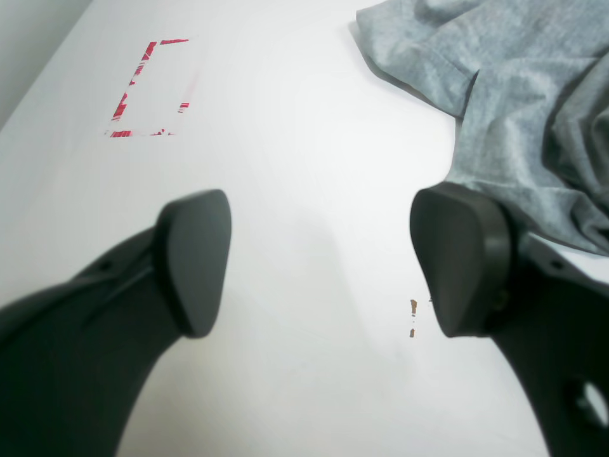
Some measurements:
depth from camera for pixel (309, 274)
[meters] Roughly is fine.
Roughly 0.24 m from the viewpoint.
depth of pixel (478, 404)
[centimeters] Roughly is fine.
I'd say 17 cm.
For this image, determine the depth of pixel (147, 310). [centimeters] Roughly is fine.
Around 8 cm.
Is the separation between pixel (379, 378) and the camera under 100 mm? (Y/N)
N
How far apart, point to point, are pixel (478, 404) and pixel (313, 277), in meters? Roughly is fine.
Somewhere around 0.12 m.
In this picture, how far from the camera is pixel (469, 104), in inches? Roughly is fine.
Looks like 10 in.
